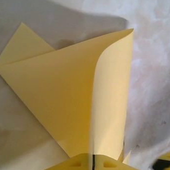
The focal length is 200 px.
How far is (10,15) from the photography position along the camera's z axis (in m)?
0.069

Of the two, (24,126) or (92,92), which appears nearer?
(24,126)

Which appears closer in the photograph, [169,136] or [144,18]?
[144,18]

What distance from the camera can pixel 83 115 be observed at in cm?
11.3

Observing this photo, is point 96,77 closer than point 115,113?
Yes

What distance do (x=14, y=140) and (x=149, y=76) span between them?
0.372ft

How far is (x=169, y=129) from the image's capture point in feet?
0.819

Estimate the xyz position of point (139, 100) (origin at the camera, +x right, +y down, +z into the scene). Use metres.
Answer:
(0.045, 0.013, 0.160)

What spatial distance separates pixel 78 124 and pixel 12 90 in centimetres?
4.7

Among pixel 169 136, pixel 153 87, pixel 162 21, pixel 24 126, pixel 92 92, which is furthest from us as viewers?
pixel 169 136

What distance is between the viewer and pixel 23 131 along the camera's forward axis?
0.090 meters

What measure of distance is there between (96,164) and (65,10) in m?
0.064

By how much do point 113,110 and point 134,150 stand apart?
0.254 ft

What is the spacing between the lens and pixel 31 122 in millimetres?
92

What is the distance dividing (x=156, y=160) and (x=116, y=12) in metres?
0.145

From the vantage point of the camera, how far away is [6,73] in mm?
75

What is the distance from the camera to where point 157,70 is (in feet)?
0.536

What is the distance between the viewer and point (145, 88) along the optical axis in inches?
6.30

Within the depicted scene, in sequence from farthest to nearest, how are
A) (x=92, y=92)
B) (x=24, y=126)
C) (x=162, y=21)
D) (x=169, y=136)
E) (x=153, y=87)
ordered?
(x=169, y=136) → (x=153, y=87) → (x=162, y=21) → (x=92, y=92) → (x=24, y=126)

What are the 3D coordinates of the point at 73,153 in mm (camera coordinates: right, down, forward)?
(-7, 43, 122)

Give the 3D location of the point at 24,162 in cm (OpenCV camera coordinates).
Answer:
(-3.0, 3.9, 9.8)

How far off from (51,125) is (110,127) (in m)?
0.060

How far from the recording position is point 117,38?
0.346 feet
